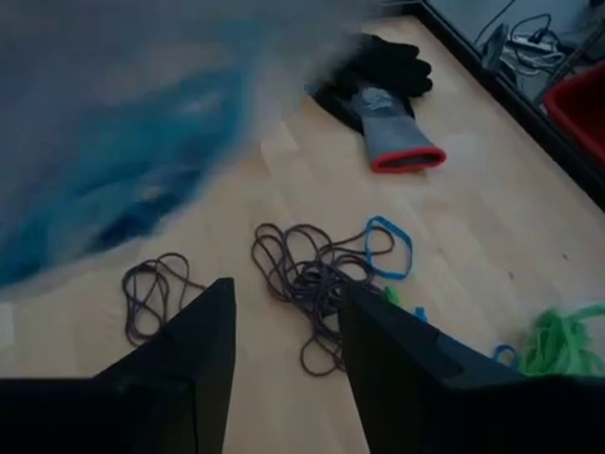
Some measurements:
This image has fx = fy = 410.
- the blue strip located at column 380, row 220 depth along approach from the gripper tips: 295 mm.
- the blue strip located at column 380, row 220 lateral side vs the fingertips: Right.
